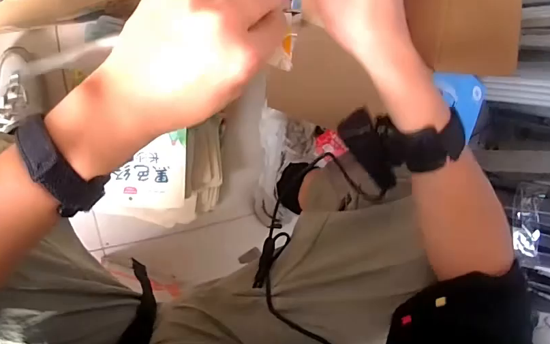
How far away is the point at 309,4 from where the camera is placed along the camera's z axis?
0.29 metres

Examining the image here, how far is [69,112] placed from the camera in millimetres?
215

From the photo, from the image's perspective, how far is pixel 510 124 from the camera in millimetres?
1059

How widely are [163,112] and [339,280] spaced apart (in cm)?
31.4

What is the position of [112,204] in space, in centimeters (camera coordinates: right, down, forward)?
(-29.5, 6.6, 73.1)

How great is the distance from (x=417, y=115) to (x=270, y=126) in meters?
0.54

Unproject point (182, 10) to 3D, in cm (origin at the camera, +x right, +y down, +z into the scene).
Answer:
(-4.8, -8.6, 20.7)

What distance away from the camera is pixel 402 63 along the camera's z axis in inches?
10.97

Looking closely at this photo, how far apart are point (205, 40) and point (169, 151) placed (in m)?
0.52

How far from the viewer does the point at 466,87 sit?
0.84 metres

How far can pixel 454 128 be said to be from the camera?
0.984ft

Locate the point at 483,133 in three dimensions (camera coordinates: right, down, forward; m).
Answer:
(0.589, -0.087, 1.069)

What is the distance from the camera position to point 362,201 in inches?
18.29

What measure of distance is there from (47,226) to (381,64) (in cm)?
24.3

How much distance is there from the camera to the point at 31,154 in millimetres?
201

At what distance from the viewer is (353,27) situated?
0.27 m
